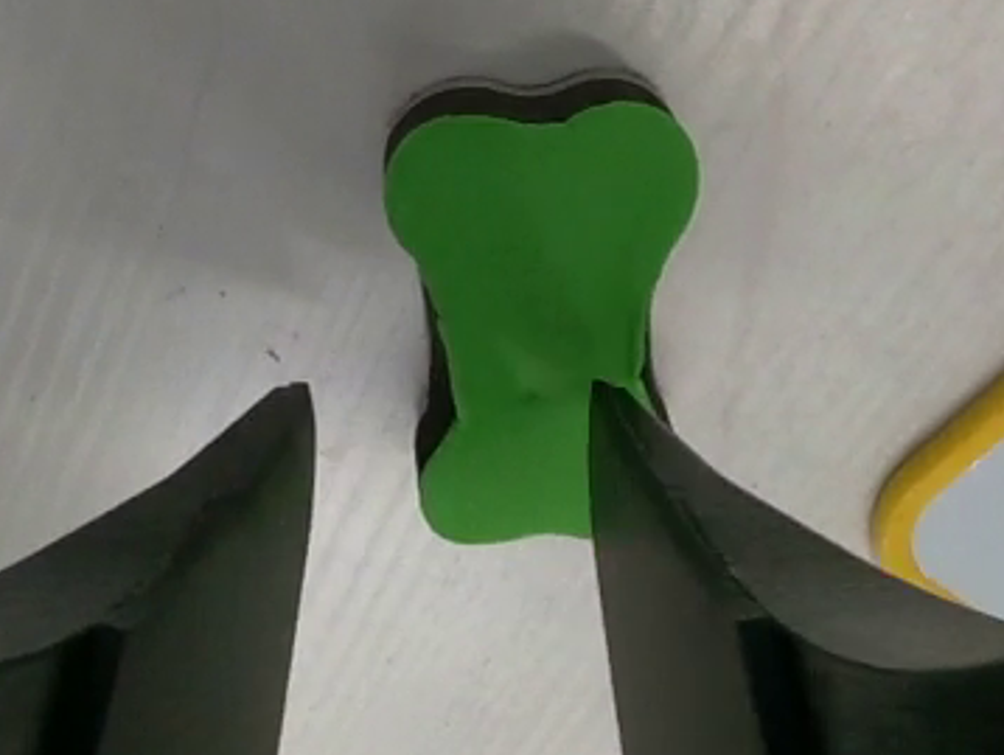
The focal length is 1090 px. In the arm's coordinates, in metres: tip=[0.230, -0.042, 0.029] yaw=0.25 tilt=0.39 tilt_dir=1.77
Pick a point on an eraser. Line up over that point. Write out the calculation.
Eraser: pixel (539, 279)
Going straight down, the gripper lands at: (438, 386)
Offset right in the picture ≈ 0.014 m
Offset up in the picture ≈ 0.019 m
Picture right, in the arm's axes = (cos(yaw), sin(yaw)) = (cos(0.25), sin(0.25)) = (0.969, 0.247)
Picture up, in the arm's axes = (-sin(yaw), cos(yaw)) = (-0.247, 0.969)
Move = offset right * picture right + offset up * picture up = 0.014 * (0.969, 0.247) + 0.019 * (-0.247, 0.969) = (0.009, 0.022) m
Goal = tip + move = (0.230, -0.042) + (0.009, 0.022) = (0.239, -0.020) m
Length of the move = sqrt(0.009^2 + 0.022^2) = 0.024 m
Lined up already (within 0.02 m)? 0.024 >= 0.02, so no
